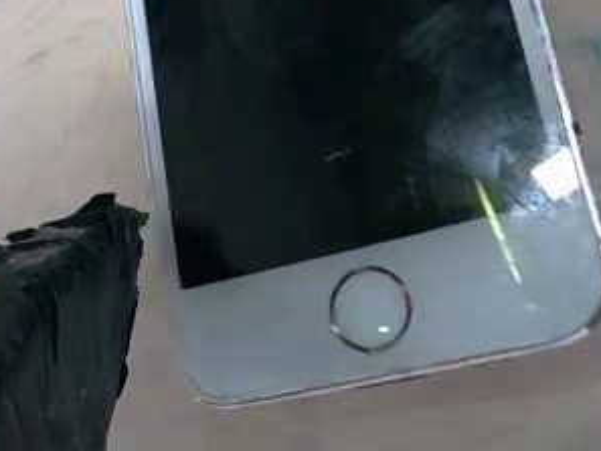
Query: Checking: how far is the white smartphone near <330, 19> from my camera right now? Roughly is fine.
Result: About 10 centimeters
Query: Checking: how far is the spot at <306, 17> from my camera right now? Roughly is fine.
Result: About 10 centimeters
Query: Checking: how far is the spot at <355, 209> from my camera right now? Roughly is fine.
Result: About 10 centimeters
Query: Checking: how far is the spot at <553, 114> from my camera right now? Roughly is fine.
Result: About 9 centimeters
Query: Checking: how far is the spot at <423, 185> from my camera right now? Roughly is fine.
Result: About 10 centimeters
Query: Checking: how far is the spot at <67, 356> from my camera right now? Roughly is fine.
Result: About 8 centimeters
